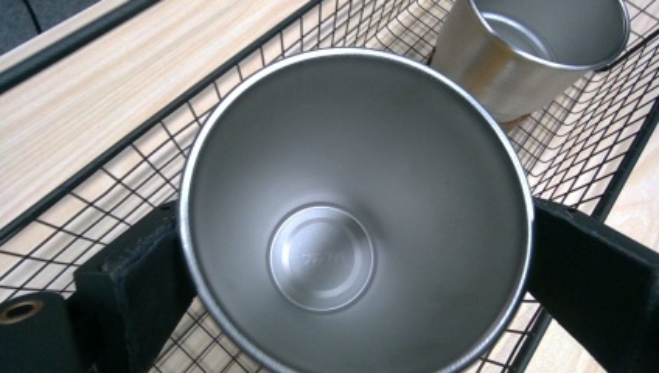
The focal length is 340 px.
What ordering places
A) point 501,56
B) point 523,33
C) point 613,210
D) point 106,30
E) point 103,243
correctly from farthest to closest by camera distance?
1. point 613,210
2. point 523,33
3. point 103,243
4. point 501,56
5. point 106,30

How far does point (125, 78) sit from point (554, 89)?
244 mm

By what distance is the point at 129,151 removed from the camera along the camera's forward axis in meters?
0.20

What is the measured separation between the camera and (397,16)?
0.26 m

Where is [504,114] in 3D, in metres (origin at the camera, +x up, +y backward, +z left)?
(0.038, -0.176, -0.092)

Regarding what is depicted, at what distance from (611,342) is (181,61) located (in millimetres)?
250

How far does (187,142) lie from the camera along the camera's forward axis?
203mm

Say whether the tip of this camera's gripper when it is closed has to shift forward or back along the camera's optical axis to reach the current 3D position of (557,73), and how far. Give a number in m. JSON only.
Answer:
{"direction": "forward", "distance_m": 0.027}

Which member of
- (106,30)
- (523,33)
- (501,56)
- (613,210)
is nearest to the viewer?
(106,30)

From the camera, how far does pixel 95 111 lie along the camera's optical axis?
8.11 inches

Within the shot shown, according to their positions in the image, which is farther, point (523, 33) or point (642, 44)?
point (642, 44)

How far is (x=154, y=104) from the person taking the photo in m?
0.21

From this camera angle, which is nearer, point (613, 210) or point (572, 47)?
point (572, 47)

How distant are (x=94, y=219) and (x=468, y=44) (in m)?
0.21

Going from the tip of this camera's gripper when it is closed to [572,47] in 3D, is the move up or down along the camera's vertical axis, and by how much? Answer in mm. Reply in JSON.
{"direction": "up", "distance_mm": 81}

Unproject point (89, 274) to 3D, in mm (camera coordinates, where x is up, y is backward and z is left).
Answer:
(-14, -54, 39)

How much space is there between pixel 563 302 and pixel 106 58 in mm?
270

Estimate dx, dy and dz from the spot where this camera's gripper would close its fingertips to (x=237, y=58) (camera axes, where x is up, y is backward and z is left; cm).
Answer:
(6.0, -2.4, 4.8)

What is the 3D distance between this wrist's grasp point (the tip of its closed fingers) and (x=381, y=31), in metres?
0.18

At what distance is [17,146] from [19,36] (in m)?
1.19

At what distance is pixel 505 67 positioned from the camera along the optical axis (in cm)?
14.8

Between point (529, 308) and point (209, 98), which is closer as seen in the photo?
point (529, 308)

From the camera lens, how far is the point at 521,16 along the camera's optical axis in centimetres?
19.2

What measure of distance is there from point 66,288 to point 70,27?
174 millimetres

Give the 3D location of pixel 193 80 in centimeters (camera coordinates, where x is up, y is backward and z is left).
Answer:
(7.0, -22.1, 8.9)

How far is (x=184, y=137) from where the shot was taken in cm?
20.4

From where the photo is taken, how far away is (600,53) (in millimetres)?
156
